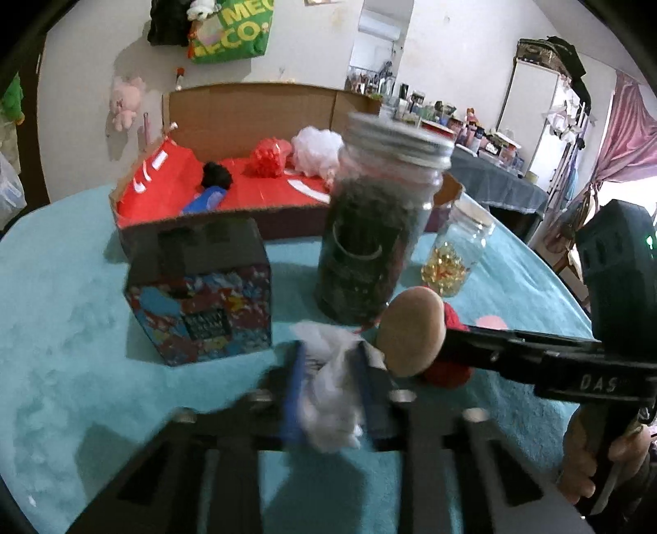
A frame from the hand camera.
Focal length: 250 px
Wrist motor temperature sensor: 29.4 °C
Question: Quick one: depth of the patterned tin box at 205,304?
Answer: 10.2 centimetres.

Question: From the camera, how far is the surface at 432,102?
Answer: 114.7 centimetres.

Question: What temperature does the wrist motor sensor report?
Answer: The wrist motor sensor reports a temperature of 29.4 °C.

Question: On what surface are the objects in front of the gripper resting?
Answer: A table with a light blue cloth

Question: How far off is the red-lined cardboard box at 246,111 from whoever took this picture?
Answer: 31.7 centimetres.

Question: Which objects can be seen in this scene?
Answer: The view includes an open cardboard box with a red lining, a large jar with dark contents, a smaller glass jar, a patterned box, crumpled plastic bundles, a pink plush toy on the wall and a hand holding a black device.

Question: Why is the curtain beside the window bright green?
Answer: The curtain is not green; it is a dusty pink.

